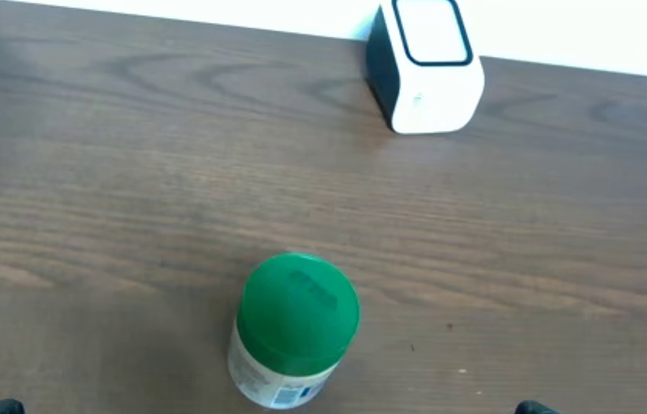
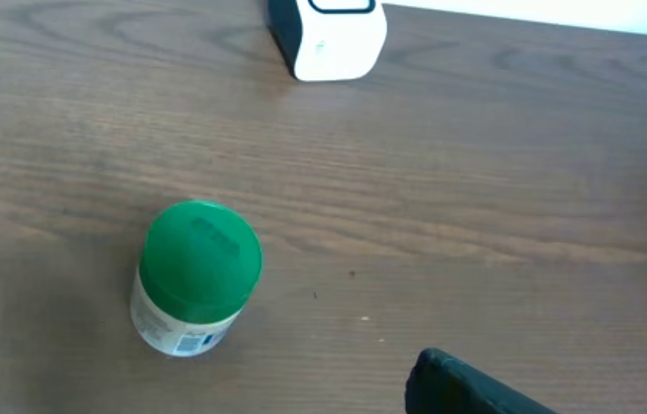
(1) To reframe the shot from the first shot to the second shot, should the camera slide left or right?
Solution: right
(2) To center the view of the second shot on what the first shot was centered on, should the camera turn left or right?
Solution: left
